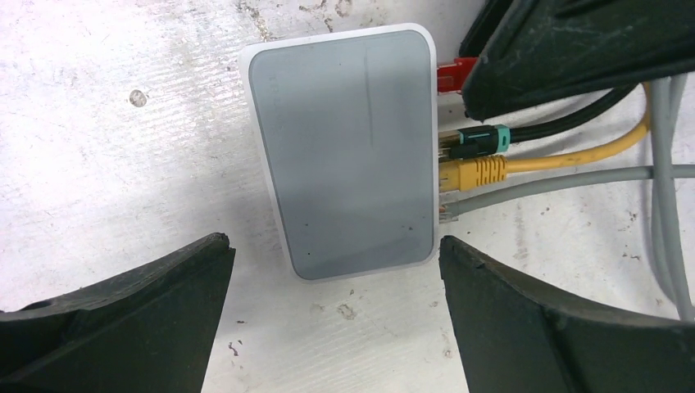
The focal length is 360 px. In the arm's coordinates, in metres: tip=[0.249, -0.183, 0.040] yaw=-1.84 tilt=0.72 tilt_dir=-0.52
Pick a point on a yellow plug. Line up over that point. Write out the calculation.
Yellow plug: pixel (464, 173)
Where the gripper would land: (332, 240)
Offset right in the image ≈ 0.057 m
Offset up in the image ≈ 0.028 m
Image right, in the arm's axes = (cos(yaw), sin(yaw)) = (cos(-1.84), sin(-1.84)) = (-0.266, -0.964)
Image up, in the arm's axes = (-sin(yaw), cos(yaw)) = (0.964, -0.266)
Move = offset right × image right + offset up × image up = 0.057 × (-0.266, -0.964) + 0.028 × (0.964, -0.266) = (0.012, -0.062) m
New position = tip + move = (0.249, -0.183) + (0.012, -0.062) = (0.261, -0.245) m
Length of the move = √(0.012² + (-0.062)²) = 0.063 m
Lined up before moving (within 0.02 m)? 0.063 ≥ 0.02, so no
